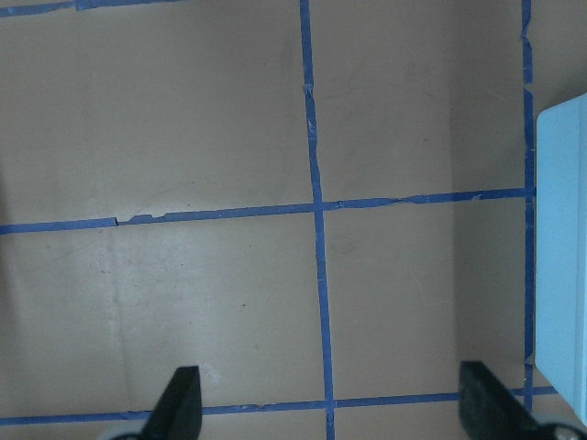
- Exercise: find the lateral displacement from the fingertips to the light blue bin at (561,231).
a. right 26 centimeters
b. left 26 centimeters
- a
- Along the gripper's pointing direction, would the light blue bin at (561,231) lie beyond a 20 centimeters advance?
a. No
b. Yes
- b
